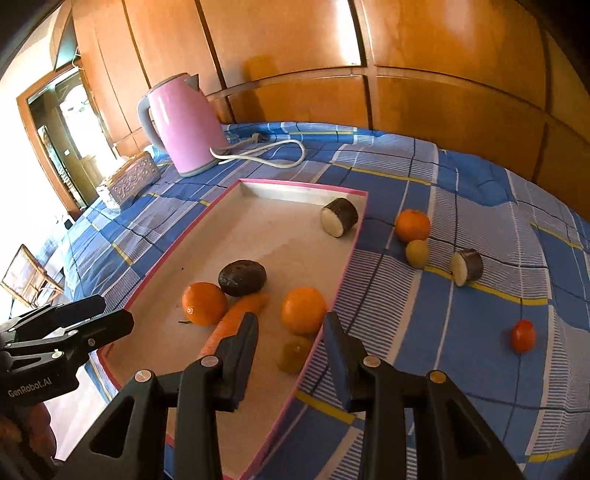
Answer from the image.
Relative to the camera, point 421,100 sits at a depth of 11.5 inches.
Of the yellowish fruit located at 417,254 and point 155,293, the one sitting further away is point 155,293.
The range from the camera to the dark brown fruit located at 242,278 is 7.5 inches.
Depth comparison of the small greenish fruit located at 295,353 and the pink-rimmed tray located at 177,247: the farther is the pink-rimmed tray.
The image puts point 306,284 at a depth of 8.1 inches.
